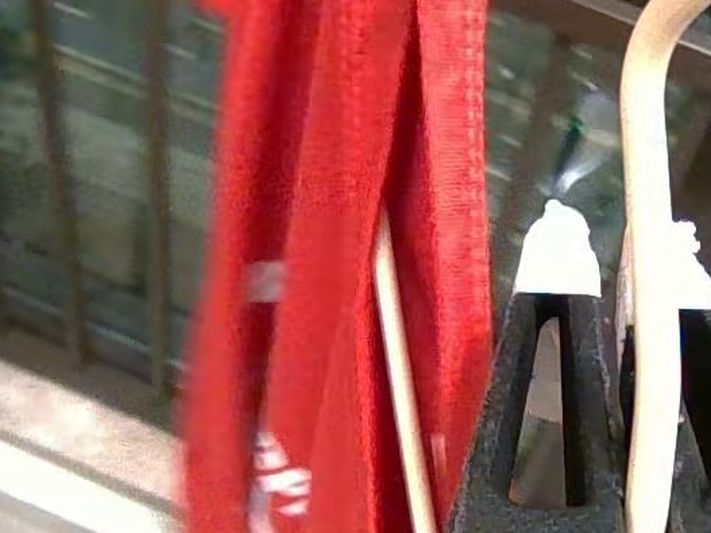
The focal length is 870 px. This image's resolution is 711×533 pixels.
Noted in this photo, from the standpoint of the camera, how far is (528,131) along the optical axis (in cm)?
81.5

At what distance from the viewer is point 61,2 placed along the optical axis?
40.16 inches

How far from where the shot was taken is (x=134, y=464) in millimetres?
1335

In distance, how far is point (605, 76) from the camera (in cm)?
74.9

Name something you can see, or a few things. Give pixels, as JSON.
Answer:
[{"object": "white hanger", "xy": [656, 190]}]

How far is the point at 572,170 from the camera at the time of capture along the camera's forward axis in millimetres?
824
